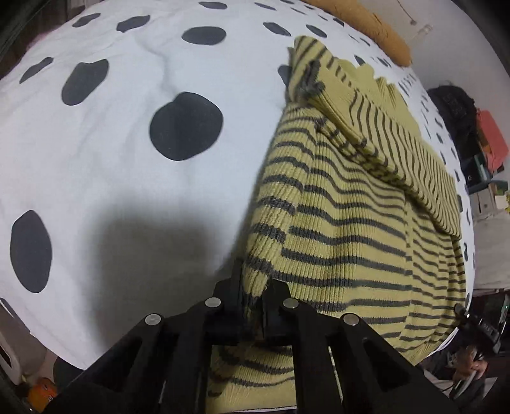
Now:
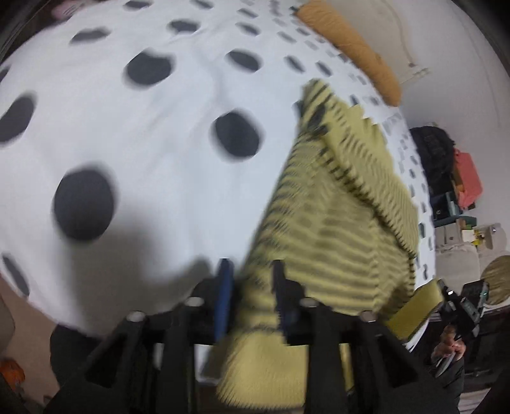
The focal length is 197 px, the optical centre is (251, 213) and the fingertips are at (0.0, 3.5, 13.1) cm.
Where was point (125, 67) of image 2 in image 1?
[62, 88]
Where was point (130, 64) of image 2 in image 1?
[67, 82]
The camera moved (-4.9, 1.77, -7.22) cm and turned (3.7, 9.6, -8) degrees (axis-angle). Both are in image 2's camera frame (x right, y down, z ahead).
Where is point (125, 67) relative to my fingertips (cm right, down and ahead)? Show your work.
Match in image 1: (62, 88)
Lens distortion: too large to triangulate
Estimated depth ≈ 14.1 cm
Right of the camera ≈ -14.2 cm
Down from the camera ≈ -16.4 cm
Offset = (right, down, depth) - fingertips = (-14.2, -16.4, 14.1) - (0.0, 3.5, 13.1) = (-14.2, -19.9, 1.0) cm
If I closed now, would that point be between the fingertips? no
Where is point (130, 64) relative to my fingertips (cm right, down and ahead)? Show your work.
Match in image 1: (67, 82)
Lens distortion: too large to triangulate
Estimated depth ≈ 14.6 cm
Right of the camera ≈ -14.0 cm
Down from the camera ≈ -17.3 cm
Offset = (right, down, depth) - fingertips = (-14.0, -17.3, 14.6) - (0.0, 3.5, 13.1) = (-14.0, -20.8, 1.5) cm
If I closed now, would that point be between the fingertips? no
